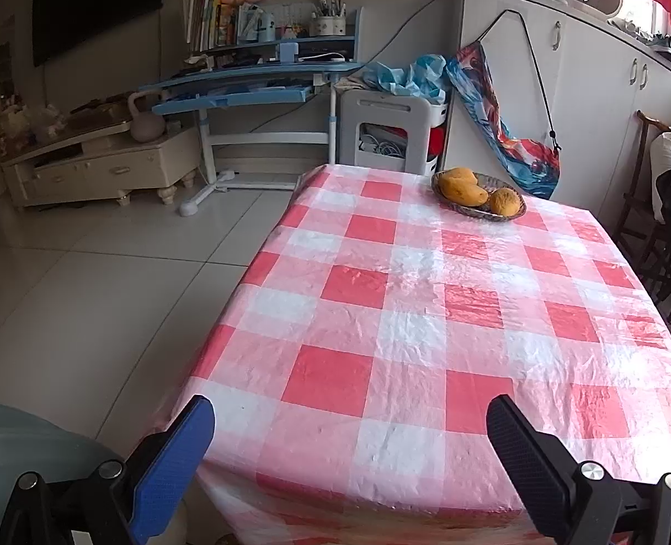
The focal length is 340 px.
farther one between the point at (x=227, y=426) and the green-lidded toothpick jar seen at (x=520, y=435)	no green-lidded toothpick jar visible
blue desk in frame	yes
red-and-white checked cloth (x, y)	(x=405, y=331)
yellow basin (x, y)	can't see any yellow basin
